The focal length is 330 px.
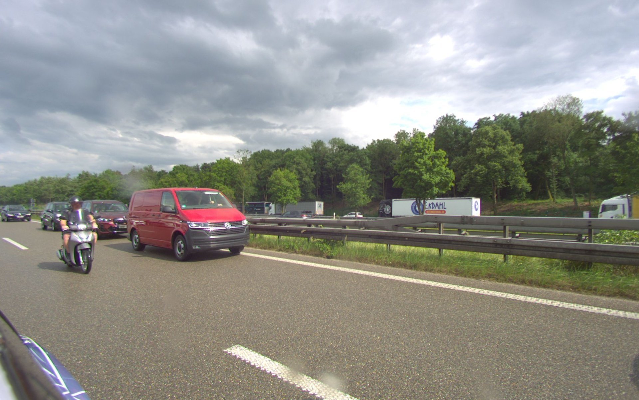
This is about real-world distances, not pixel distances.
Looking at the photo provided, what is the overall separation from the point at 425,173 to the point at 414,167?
2.31m

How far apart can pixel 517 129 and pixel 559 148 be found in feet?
25.0

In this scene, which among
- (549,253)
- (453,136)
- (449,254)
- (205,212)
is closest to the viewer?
(549,253)

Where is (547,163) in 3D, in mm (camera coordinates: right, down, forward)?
(40755, -5985, 58164)

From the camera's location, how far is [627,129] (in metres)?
44.1

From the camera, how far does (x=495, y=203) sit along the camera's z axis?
51.6 metres

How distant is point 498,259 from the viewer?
21.8ft

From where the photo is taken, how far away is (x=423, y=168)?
36.5 metres

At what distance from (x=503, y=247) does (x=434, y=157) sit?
3290cm

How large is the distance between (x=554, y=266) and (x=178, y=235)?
27.4 ft

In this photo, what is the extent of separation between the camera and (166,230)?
895cm

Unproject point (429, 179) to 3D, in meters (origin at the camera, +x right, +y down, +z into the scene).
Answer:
(12.45, -2.02, 35.95)

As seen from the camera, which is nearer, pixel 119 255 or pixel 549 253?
pixel 549 253

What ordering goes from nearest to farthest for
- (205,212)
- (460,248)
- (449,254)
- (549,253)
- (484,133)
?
(549,253), (460,248), (449,254), (205,212), (484,133)

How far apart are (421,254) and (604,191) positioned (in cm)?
7140

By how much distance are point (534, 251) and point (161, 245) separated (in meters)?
8.80

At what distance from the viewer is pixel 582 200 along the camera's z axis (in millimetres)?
53514

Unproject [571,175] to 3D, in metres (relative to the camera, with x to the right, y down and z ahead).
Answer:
(38.15, -3.39, 49.27)

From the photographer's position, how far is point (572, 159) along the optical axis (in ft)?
183

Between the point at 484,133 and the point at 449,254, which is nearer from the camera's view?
the point at 449,254

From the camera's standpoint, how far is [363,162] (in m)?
73.7

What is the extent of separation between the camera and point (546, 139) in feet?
186

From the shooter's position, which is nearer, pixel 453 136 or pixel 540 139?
pixel 540 139
